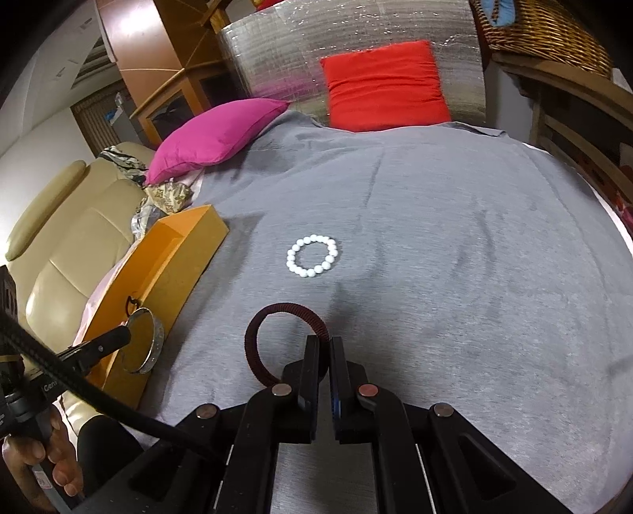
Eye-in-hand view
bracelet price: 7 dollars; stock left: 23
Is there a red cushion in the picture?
Yes, there is a red cushion at the back.
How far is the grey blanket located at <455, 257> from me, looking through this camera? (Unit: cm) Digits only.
23.0
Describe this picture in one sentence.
A black gripper holds a dark brown ring over a surface covered in grey cloth, with a white beaded bracelet, an orange-yellow box, and pink and red cushions around it.
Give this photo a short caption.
Gripper holding a brown ring above grey cloth
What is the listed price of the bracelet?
The bracelet is listed at 7 dollars.
